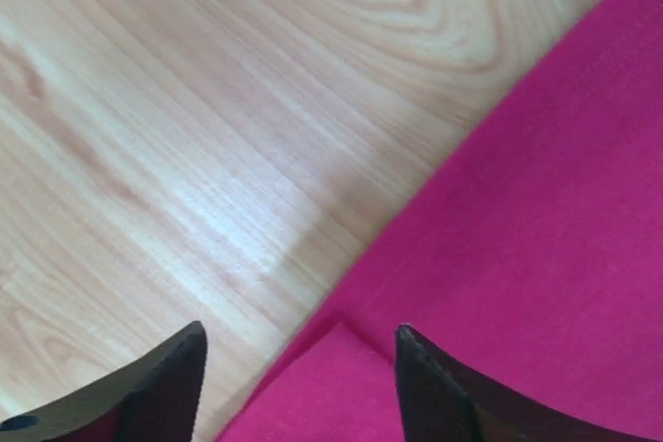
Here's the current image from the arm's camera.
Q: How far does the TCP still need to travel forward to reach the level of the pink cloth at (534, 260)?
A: Approximately 3.8cm
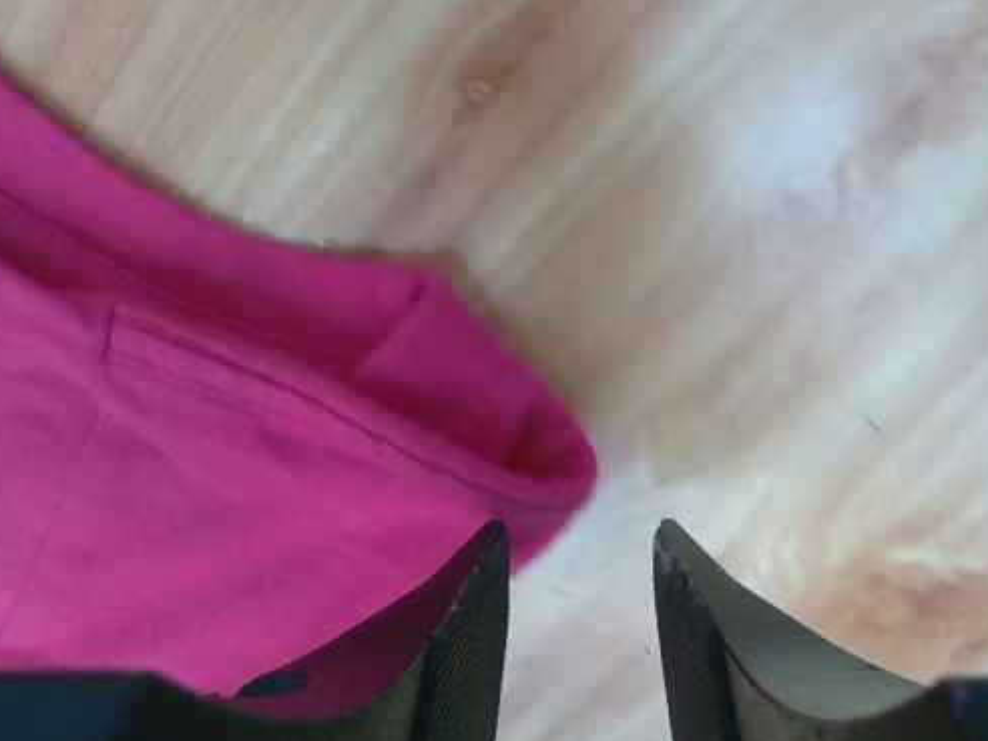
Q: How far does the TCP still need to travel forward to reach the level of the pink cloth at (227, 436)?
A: Approximately 1.5cm
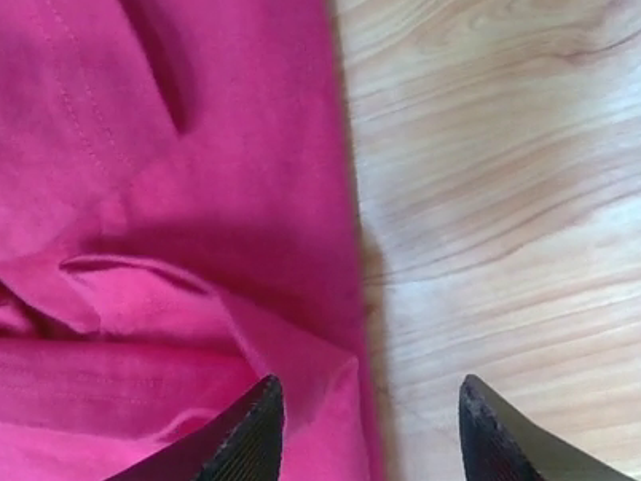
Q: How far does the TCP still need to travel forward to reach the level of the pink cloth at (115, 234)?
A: Approximately 6.0cm
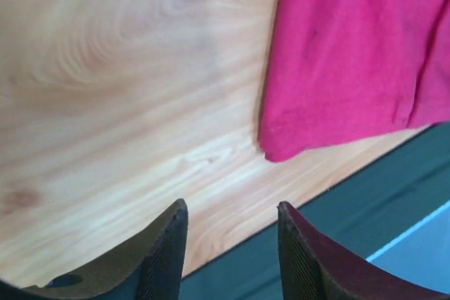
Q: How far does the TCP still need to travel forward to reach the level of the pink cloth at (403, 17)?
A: Approximately 14.0cm
